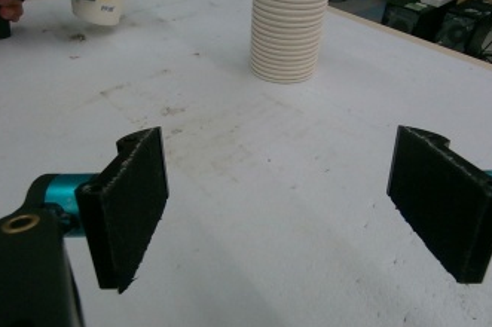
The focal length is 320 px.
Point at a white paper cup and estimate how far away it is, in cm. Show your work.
Location: (100, 12)
Endpoints: (72, 5), (122, 5)
Apparent span = 122 - 72 = 50 px
Physical span: about 5.6 cm
Distance = focal length * physical span / apparent span = 320 * 5.6 / 50 = 35.8 cm
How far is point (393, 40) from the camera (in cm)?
42.1
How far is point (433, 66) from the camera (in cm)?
37.3
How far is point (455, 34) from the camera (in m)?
1.487
